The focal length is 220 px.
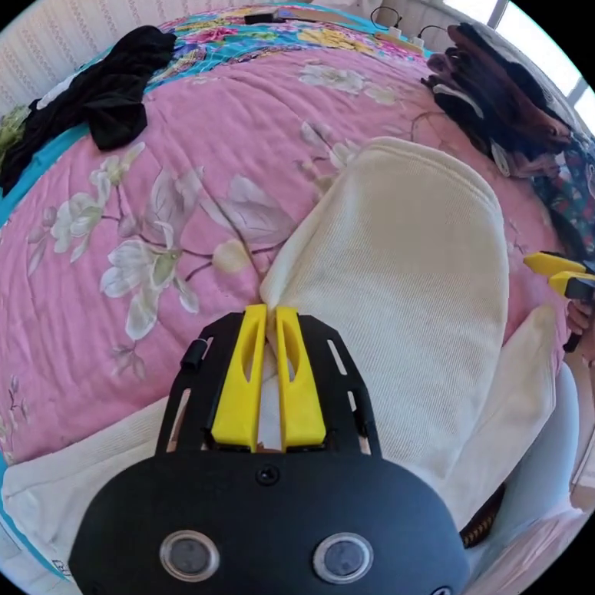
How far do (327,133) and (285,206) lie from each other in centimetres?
12.8

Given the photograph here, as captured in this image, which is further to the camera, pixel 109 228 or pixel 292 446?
pixel 109 228

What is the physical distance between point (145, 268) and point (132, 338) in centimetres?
6.7

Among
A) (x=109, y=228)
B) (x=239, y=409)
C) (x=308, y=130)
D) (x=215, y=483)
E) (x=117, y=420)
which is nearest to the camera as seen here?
(x=215, y=483)

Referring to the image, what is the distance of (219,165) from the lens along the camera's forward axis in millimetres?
200

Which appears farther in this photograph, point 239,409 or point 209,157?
point 209,157

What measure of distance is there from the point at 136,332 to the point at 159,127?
273mm

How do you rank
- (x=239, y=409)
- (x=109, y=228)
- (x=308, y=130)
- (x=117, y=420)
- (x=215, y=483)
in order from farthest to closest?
(x=308, y=130) → (x=109, y=228) → (x=117, y=420) → (x=239, y=409) → (x=215, y=483)

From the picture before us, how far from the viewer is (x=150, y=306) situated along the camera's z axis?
0.17m

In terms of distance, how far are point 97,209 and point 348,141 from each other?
1.030 ft

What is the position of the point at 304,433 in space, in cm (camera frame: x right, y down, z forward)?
(0.3, 4.3, 6.0)

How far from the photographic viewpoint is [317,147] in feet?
0.72

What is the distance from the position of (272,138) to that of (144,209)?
16.5 centimetres

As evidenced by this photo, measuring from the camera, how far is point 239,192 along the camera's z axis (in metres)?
0.20

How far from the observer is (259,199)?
201 millimetres

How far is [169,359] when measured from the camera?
0.16m

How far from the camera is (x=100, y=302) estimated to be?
0.15 meters

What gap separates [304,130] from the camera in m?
0.22

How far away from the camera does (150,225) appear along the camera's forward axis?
179 mm

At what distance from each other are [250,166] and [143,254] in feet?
0.47

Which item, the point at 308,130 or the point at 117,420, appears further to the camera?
the point at 308,130

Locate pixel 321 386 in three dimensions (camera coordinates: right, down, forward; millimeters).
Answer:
(9, 33, 76)

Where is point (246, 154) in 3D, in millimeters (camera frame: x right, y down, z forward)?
(-53, -159, 206)
